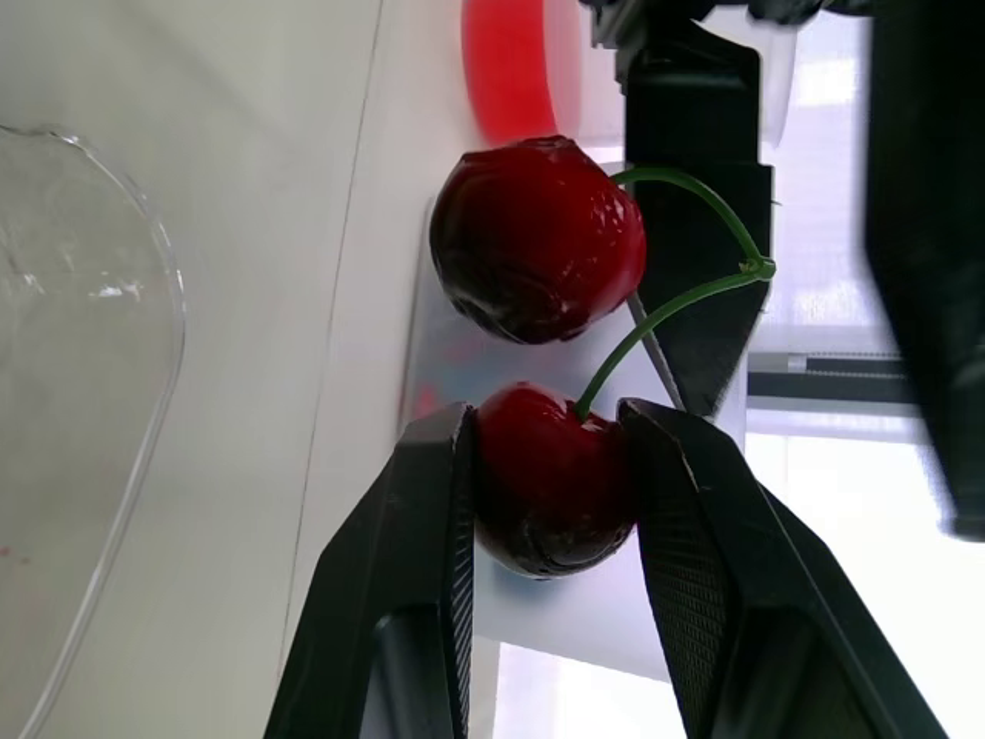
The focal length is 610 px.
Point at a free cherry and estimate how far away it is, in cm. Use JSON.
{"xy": [534, 237], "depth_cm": 8.8}
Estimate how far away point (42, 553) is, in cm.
19.2
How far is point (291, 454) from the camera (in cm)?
31.9
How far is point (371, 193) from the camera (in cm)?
38.1
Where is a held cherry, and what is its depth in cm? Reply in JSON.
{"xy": [554, 484], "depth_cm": 8.7}
